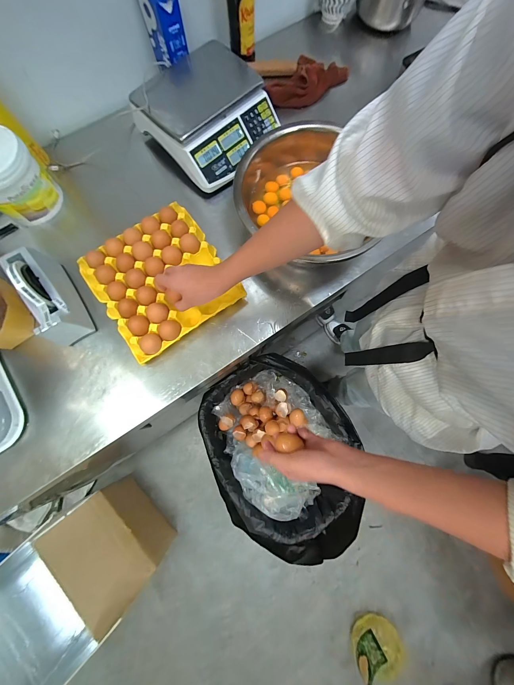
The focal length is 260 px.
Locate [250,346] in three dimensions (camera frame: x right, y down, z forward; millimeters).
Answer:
(-17, 10, 622)

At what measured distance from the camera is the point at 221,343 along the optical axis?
62.4 centimetres

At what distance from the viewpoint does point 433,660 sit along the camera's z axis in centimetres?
127.6

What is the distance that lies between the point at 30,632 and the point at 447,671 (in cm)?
189.3

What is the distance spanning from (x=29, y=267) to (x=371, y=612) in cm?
198.5

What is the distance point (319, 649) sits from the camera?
124.8cm

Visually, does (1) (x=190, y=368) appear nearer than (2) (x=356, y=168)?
No

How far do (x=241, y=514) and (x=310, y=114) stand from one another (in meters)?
1.26

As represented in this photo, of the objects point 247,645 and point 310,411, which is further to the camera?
point 247,645

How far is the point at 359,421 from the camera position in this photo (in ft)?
5.07

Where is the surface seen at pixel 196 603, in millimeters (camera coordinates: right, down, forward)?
(-294, 1279, 1281)

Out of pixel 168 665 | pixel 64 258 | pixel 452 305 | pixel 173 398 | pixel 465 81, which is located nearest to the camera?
pixel 465 81

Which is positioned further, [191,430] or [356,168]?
[191,430]

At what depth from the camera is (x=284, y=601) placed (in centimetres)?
127.7

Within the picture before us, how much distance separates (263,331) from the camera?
2.071 ft

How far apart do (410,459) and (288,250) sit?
1540mm

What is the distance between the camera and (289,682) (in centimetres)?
120.7

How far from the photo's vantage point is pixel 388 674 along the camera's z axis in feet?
3.97

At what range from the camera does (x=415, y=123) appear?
0.712ft

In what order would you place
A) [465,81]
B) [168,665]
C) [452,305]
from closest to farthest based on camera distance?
[465,81] < [452,305] < [168,665]

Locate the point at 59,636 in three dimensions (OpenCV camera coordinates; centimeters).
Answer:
(-84.4, 125.9, 112.0)

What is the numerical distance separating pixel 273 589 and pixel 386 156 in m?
1.74

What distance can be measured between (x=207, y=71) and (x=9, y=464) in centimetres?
109.0
